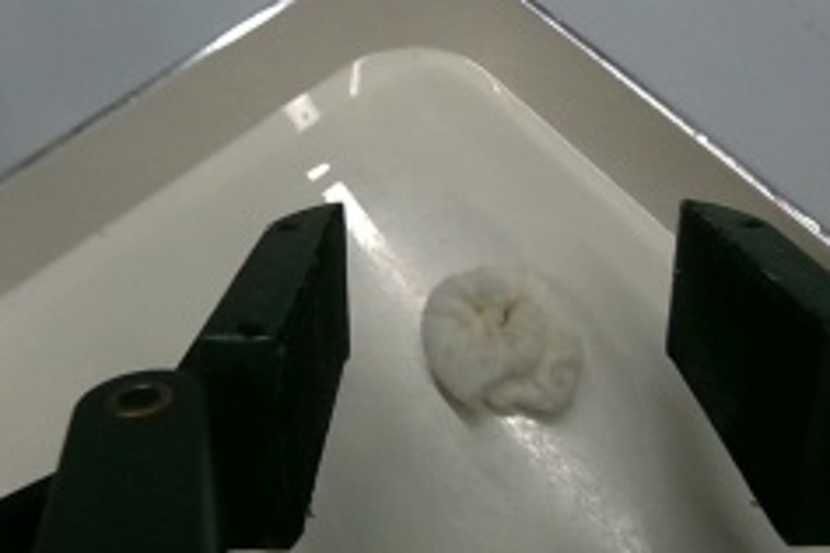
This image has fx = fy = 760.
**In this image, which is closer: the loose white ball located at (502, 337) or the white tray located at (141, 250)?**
loose white ball

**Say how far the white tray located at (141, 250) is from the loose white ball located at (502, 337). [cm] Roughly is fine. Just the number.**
7

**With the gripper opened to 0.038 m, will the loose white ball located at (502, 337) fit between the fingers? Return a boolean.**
True

